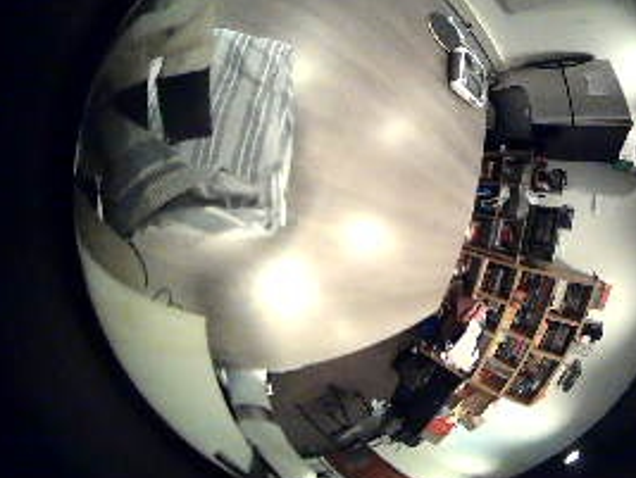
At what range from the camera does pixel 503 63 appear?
18.42 inches

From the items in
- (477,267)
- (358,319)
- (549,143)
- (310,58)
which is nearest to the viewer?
(310,58)

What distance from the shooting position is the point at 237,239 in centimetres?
26.3

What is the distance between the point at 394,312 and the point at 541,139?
6.819 ft

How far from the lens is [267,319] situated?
12.31 inches

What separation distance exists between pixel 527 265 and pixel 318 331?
1950mm

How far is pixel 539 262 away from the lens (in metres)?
0.867

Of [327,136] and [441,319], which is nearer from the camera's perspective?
[327,136]

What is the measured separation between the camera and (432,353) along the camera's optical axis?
1.748 meters

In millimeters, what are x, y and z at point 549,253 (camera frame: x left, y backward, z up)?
(-2079, -770, -351)

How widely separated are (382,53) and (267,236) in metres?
0.387

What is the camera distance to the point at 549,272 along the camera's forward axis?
0.683m

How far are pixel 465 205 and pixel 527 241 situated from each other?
169.0 cm

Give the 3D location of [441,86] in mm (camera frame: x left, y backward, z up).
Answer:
(-277, -260, 378)

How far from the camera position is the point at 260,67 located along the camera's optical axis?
0.624 ft

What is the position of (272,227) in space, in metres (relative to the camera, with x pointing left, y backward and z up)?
(0.062, -0.257, 0.014)

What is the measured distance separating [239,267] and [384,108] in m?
0.357

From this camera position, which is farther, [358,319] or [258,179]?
[358,319]

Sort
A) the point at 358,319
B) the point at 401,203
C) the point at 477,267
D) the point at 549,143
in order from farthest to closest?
the point at 477,267, the point at 549,143, the point at 358,319, the point at 401,203

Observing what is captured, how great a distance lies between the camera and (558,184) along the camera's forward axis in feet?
1.826

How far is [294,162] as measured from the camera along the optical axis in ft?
0.824

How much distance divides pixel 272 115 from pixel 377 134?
0.177 meters

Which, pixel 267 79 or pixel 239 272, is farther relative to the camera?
pixel 239 272
